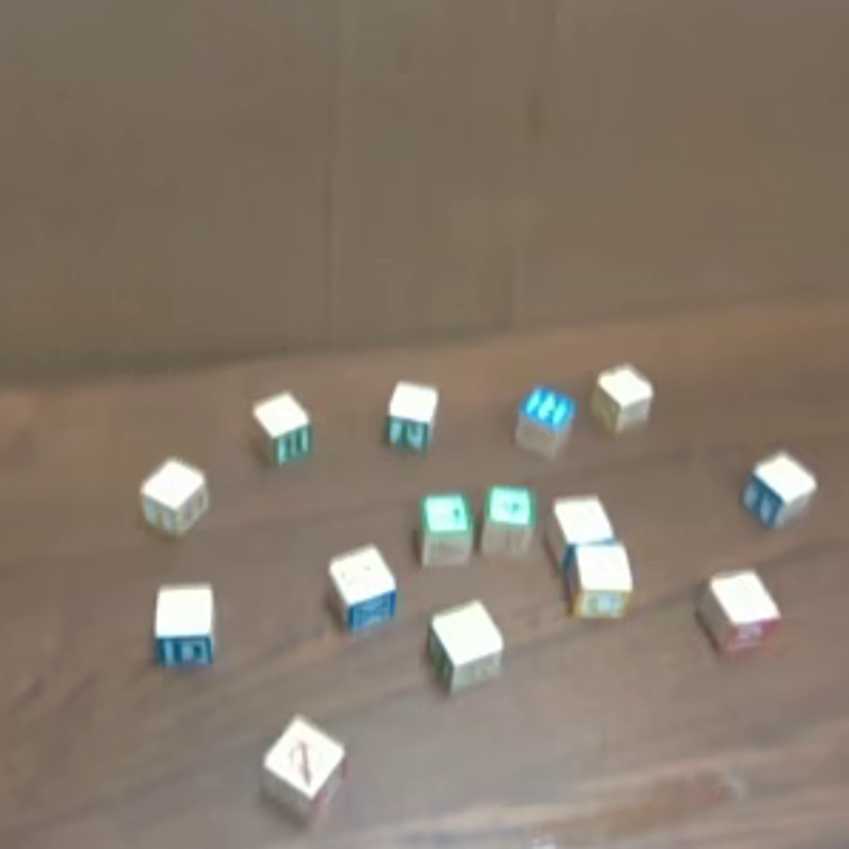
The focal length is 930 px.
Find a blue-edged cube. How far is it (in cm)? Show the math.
Pixel: (363, 588)
Edge pixels: (350, 554), (375, 621)
Size in the image = sqrt((375 - 350)^2 + (621 - 554)^2) = 72 px
True size ≈ 4.1 cm
Depth = focal length * true size / size in the image = 930 * 4.1 / 72 = 53.0 cm
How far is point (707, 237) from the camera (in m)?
0.754
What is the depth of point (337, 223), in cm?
66.9
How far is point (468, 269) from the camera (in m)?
0.722
